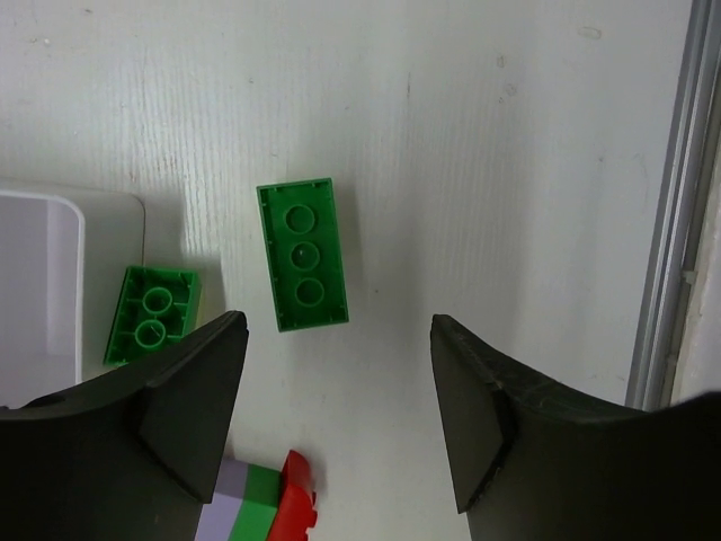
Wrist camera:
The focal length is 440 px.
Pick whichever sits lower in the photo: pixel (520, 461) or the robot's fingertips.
Pixel (520, 461).
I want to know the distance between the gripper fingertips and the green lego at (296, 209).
6.3 centimetres.
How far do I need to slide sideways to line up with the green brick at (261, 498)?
Left by 4.4 centimetres.
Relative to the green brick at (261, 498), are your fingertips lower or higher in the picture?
Higher.
